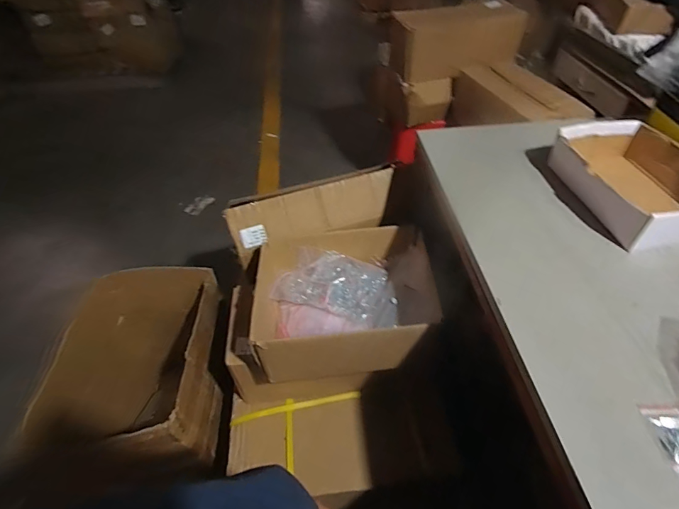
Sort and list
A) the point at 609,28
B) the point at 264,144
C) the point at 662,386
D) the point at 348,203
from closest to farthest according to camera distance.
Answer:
the point at 662,386 → the point at 348,203 → the point at 609,28 → the point at 264,144

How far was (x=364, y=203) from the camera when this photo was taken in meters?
0.873

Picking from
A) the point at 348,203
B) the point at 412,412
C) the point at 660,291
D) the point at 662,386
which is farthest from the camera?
the point at 348,203

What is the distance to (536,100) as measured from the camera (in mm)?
1128

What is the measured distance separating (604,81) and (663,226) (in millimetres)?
829

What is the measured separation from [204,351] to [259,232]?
31.5cm

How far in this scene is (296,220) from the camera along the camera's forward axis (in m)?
0.870

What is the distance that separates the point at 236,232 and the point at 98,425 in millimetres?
652

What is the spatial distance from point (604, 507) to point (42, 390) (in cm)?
105.0

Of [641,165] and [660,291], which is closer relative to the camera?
[660,291]

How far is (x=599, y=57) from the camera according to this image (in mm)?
1145

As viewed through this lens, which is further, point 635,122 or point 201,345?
point 201,345

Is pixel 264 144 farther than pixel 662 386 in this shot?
Yes

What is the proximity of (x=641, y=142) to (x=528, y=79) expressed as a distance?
1.992 feet

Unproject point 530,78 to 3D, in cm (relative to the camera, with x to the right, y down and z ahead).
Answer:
(56.8, -52.5, 115.8)

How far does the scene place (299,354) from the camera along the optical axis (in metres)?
0.684

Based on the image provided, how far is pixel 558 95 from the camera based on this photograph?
3.614ft

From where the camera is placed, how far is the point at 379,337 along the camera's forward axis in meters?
0.670

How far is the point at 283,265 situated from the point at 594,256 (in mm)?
545

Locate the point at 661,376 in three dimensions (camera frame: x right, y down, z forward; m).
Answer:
(0.348, 0.132, 0.411)

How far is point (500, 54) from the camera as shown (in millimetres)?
1199

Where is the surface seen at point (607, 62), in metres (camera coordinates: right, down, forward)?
(0.788, -0.564, 1.128)

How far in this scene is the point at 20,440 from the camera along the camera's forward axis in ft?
2.885
